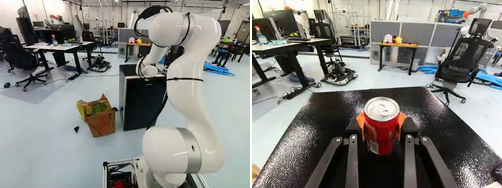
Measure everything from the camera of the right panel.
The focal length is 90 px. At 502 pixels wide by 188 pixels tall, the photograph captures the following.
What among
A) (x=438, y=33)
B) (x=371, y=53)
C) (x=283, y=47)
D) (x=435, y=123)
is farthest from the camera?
(x=371, y=53)

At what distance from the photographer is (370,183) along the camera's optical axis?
0.146 m

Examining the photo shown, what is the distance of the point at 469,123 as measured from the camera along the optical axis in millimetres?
1245

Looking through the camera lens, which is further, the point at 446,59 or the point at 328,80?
the point at 328,80

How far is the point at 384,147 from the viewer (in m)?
0.164

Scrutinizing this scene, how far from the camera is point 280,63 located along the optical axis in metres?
2.413

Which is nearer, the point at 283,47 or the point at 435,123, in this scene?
the point at 435,123

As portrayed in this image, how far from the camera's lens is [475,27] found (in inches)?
41.10

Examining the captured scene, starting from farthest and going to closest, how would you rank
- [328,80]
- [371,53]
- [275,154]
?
[371,53], [328,80], [275,154]

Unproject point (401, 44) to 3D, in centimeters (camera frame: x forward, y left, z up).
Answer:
(228.7, -59.2, 116.8)

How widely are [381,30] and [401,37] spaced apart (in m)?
0.566

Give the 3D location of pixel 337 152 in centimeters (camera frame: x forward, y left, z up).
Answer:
(10.9, 4.6, -6.8)

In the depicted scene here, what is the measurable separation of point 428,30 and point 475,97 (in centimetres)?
190.7

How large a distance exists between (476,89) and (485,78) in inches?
22.49

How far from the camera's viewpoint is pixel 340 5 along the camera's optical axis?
5687 mm

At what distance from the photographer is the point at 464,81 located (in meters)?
1.452

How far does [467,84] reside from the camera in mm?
2223

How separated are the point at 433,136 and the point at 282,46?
1.728 m

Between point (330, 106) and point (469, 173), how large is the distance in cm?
36.1

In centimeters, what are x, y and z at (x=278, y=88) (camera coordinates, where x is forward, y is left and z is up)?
(191.3, 194.5, 11.3)

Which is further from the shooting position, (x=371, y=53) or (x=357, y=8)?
(x=357, y=8)

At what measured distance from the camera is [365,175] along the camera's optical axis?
0.156 m

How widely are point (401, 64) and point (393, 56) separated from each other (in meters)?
0.365
